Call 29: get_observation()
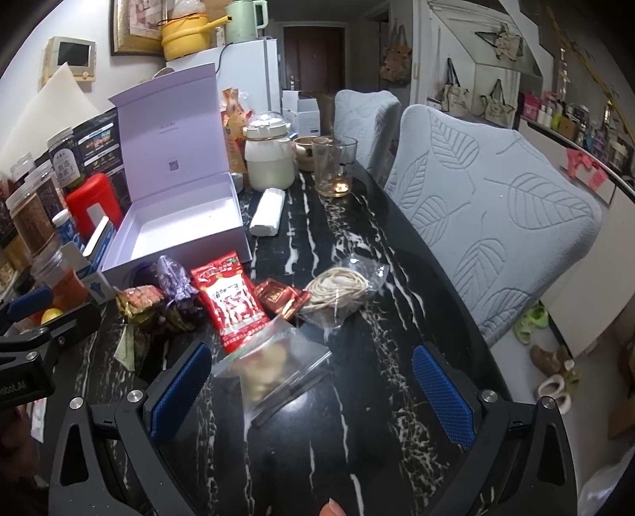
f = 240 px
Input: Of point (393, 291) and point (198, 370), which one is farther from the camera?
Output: point (393, 291)
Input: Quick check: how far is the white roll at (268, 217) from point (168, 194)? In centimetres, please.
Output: 23.3 cm
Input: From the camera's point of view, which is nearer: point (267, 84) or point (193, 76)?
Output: point (193, 76)
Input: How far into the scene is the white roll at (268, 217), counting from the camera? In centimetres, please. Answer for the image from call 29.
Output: 37.9 cm
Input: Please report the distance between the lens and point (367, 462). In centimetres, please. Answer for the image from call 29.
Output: 15.5 cm
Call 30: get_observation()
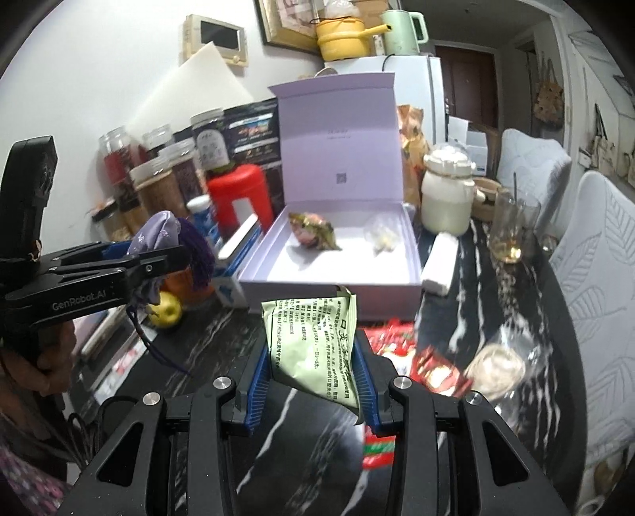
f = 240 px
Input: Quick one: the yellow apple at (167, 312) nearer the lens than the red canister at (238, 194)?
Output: yep
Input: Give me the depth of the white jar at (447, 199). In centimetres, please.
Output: 34.3 cm
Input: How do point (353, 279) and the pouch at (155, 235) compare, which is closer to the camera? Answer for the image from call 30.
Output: the pouch at (155, 235)
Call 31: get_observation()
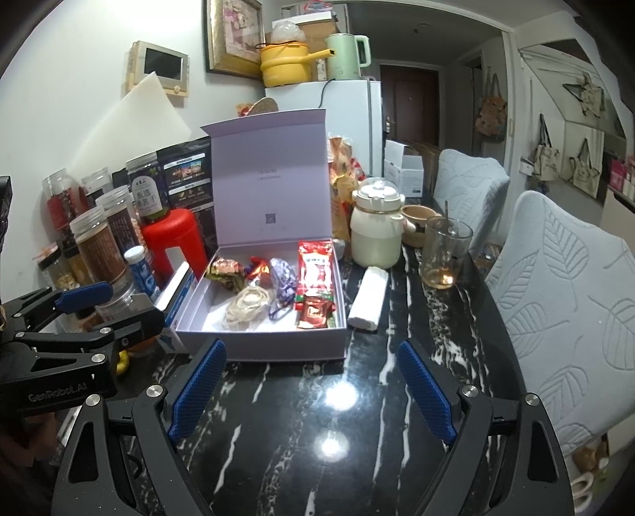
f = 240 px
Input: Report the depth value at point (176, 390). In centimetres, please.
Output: 7.4 cm
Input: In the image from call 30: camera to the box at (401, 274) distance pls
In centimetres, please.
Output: 34.0 cm
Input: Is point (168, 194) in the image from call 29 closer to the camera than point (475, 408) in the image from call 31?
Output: nope
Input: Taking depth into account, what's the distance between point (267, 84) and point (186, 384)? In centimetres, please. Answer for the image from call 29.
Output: 116.1 cm
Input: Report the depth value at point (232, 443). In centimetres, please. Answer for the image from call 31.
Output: 20.9 cm
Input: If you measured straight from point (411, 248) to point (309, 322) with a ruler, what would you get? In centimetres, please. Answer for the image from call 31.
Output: 32.6 cm
